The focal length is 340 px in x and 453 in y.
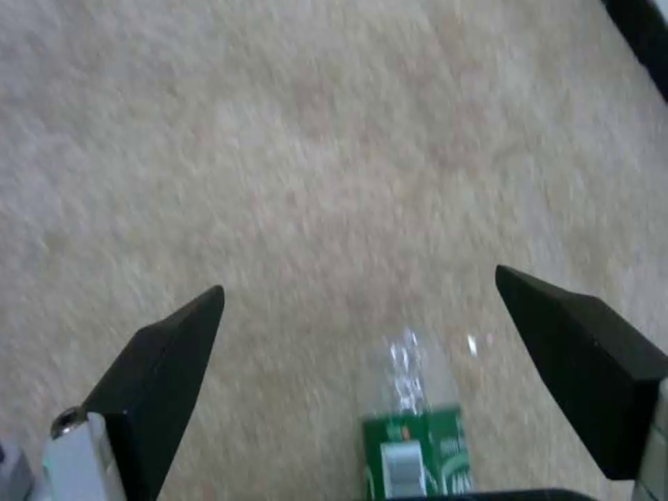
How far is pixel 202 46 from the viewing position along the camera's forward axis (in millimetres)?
294

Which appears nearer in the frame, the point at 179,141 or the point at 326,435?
the point at 326,435

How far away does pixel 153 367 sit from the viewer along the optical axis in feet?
0.272

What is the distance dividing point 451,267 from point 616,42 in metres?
0.516

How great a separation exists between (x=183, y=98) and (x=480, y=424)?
11.65 inches

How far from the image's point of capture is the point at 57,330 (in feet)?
0.634

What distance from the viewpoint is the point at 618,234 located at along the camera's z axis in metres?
0.383

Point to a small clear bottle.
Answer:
(417, 424)

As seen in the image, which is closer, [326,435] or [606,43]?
[326,435]

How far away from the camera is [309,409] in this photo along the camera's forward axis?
0.220 metres

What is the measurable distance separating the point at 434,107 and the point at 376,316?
19.6 centimetres

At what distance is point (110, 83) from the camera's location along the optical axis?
25.6cm

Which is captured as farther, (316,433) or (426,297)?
(426,297)

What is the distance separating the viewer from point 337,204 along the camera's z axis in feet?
0.922

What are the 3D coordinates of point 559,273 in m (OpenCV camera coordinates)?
(0.219, 0.018, 0.332)

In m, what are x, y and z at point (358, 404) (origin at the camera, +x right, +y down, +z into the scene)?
(0.016, 0.079, 0.230)

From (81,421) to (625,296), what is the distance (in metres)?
0.449

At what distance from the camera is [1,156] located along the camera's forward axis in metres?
0.216
